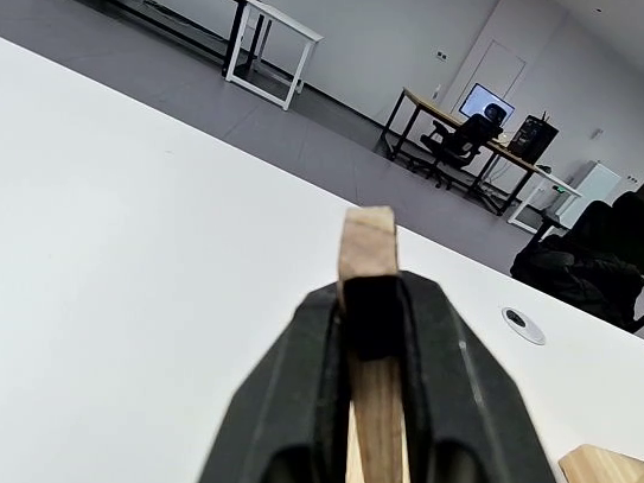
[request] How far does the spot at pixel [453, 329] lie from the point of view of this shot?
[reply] approx. 6.3 centimetres
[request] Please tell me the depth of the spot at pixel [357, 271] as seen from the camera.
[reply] approx. 7.4 centimetres
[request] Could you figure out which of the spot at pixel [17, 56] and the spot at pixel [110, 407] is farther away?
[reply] the spot at pixel [17, 56]
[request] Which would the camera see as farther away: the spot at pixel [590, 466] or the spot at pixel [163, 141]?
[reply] the spot at pixel [163, 141]
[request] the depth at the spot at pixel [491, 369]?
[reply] approx. 5.7 centimetres
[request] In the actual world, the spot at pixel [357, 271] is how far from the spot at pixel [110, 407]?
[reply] approx. 16.9 centimetres
